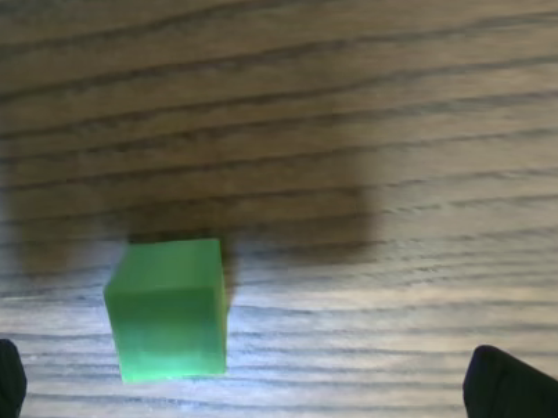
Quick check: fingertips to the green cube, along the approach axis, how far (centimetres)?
around 1.1 cm

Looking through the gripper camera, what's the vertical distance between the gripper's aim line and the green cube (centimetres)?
0.8 cm up

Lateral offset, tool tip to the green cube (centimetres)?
1.8 cm to the left

